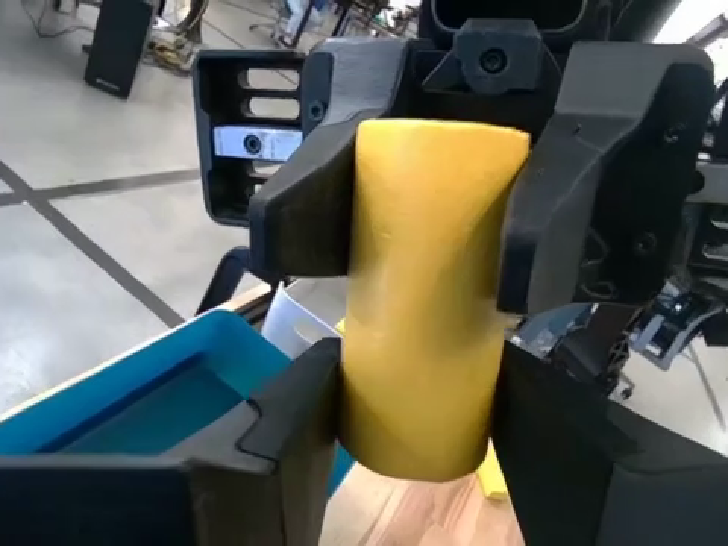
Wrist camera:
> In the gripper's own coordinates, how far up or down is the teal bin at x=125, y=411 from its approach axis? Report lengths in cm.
down by 18.5 cm
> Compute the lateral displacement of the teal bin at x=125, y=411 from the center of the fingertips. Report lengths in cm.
left by 21.5 cm
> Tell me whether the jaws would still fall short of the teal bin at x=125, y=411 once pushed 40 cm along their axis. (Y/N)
N
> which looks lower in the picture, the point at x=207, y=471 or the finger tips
the point at x=207, y=471
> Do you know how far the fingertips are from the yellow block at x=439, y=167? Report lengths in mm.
49 mm
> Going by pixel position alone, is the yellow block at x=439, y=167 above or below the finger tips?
above
